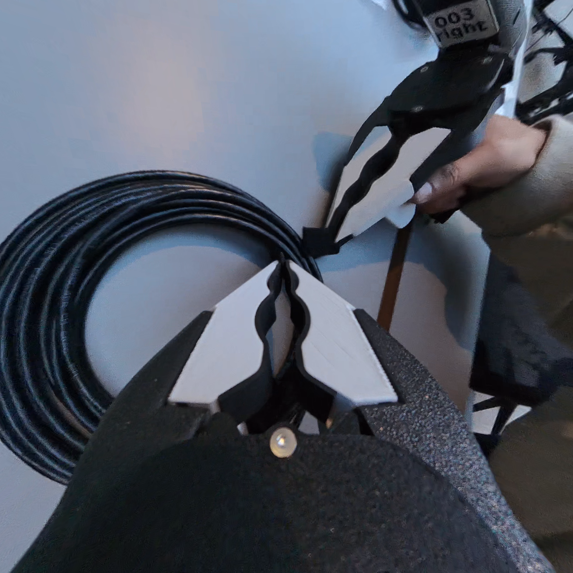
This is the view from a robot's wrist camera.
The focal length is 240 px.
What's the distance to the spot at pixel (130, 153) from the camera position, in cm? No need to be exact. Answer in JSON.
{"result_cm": 16}
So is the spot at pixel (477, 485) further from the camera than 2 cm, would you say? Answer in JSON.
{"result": true}
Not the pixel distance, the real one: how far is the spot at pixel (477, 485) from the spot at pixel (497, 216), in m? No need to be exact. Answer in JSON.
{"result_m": 0.26}
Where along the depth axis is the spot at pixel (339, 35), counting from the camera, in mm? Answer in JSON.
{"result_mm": 232}
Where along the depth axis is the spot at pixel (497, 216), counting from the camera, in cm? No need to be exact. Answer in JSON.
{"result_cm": 23}
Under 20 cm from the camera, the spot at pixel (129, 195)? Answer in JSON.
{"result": true}
